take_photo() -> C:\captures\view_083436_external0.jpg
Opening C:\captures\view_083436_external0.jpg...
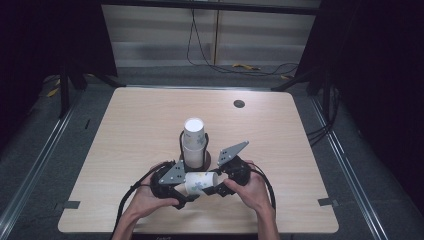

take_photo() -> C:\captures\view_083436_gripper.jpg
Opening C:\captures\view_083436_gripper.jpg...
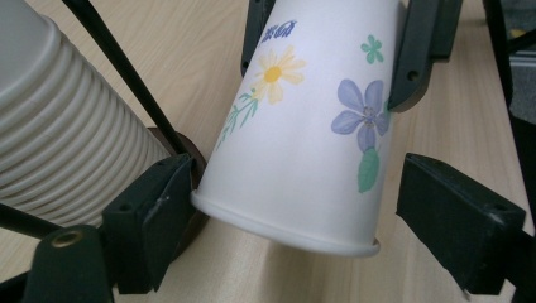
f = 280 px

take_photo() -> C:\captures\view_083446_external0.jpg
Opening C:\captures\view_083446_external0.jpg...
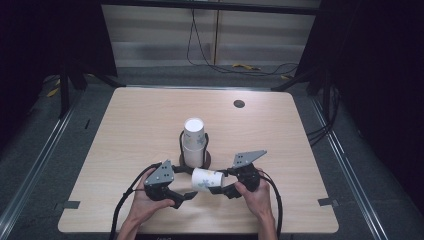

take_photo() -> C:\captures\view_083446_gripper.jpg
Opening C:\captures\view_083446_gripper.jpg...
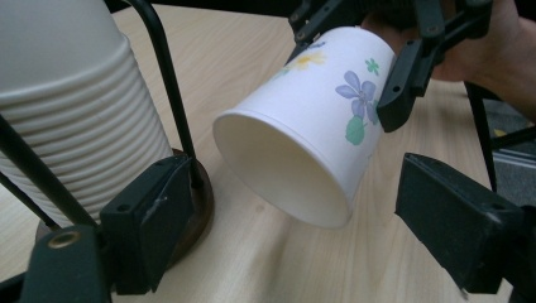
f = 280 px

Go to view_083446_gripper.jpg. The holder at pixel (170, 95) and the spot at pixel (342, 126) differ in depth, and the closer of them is the spot at pixel (342, 126).
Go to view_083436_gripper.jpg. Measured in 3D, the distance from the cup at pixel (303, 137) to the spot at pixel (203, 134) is 15 cm.
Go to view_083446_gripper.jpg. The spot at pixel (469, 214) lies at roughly 6 cm from the camera.
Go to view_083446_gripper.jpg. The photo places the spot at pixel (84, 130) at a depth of 11 cm.
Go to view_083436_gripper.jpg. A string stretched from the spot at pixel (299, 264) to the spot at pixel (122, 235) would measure 11 cm.
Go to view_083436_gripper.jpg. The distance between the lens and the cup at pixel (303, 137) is 7 cm.
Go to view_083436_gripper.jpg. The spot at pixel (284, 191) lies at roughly 7 cm from the camera.
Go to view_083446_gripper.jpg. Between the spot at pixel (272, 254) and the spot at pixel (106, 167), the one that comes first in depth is the spot at pixel (106, 167).
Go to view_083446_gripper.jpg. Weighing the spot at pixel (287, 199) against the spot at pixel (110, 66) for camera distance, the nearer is the spot at pixel (110, 66).
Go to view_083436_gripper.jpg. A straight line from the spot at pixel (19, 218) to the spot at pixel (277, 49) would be 10 cm long.
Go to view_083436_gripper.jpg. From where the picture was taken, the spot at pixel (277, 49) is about 8 cm away.
